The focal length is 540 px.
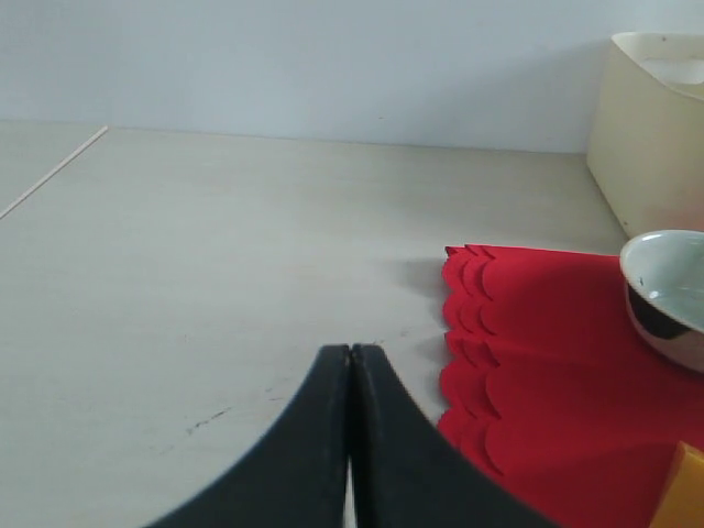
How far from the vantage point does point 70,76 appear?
655mm

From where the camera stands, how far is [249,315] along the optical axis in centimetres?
39.8

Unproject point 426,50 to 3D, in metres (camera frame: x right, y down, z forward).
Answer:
(0.084, -0.210, 0.602)

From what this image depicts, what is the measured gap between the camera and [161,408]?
1.070 feet

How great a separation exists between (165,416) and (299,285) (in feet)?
0.476

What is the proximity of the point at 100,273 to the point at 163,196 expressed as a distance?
0.131 m

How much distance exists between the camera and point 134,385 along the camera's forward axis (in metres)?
0.341

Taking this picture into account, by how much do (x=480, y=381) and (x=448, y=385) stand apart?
0.020 metres

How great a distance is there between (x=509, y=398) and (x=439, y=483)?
0.927 ft

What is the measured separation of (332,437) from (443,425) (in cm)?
25.3

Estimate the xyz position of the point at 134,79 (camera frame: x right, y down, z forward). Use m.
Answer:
(-0.257, -0.191, 0.651)

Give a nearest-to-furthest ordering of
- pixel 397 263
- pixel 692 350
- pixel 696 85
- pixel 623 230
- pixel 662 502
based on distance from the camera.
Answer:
pixel 662 502 < pixel 692 350 < pixel 397 263 < pixel 623 230 < pixel 696 85

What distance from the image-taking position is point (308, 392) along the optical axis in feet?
0.305

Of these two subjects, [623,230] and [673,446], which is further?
[623,230]

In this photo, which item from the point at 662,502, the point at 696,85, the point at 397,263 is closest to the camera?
the point at 662,502

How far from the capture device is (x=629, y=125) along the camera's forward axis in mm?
510

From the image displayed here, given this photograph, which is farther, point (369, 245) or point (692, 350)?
point (369, 245)

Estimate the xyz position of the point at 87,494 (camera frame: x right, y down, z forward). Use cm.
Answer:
(-13.5, 13.1, 28.0)

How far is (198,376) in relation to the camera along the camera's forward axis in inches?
13.68

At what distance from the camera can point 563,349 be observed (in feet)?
1.203

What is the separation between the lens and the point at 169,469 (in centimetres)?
29.3

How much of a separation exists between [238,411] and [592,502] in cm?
19.7
